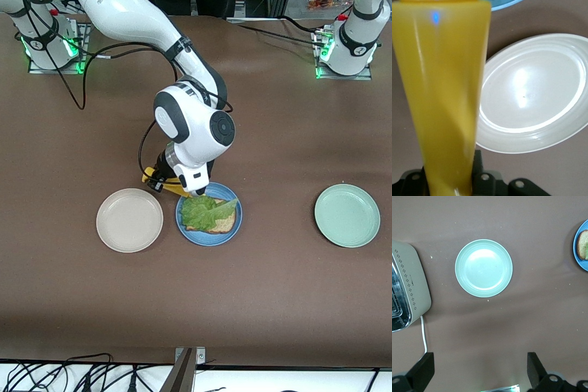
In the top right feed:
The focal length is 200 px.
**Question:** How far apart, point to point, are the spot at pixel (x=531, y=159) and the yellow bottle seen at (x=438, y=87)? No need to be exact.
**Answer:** I get 37 cm.

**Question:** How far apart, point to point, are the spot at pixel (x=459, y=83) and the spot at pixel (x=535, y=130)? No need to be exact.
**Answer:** I get 28 cm.

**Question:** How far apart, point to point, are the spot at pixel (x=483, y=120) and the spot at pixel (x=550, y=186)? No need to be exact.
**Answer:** I get 31 cm.

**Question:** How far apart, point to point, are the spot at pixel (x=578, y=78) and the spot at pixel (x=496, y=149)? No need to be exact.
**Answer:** I get 15 cm.

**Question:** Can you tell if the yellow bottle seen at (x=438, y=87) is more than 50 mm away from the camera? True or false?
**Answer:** True

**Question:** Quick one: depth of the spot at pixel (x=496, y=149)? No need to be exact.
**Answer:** Somewhere near 32 cm.

